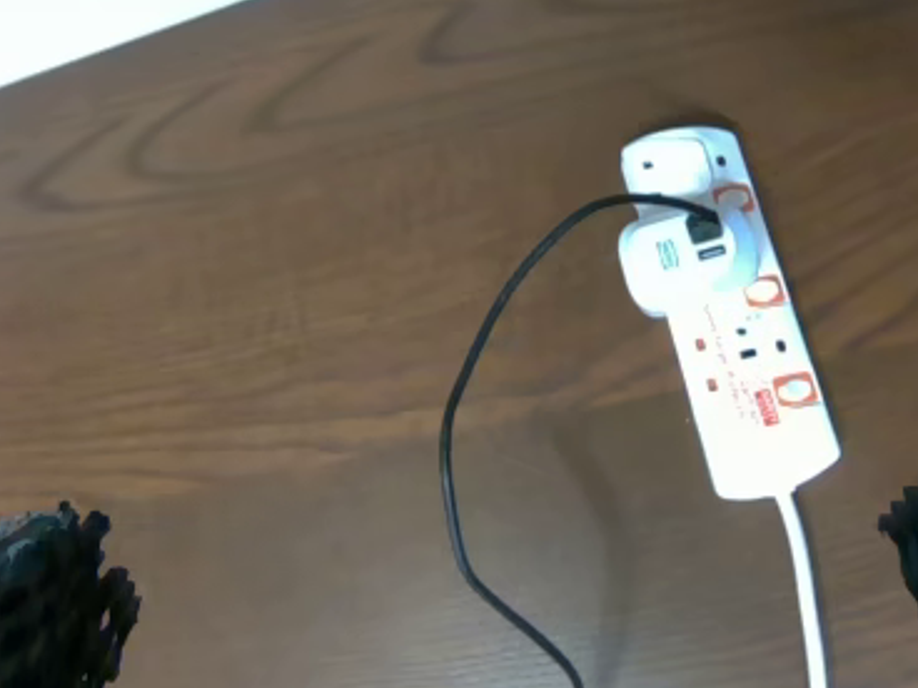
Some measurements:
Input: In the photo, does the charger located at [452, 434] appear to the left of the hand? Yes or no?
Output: Yes.
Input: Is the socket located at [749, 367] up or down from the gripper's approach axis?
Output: Down.
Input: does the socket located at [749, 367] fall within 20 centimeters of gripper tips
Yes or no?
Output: No.
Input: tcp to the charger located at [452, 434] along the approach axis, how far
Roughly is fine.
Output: 0.33 meters.
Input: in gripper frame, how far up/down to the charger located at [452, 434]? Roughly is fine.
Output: Down: 0.23 meters.
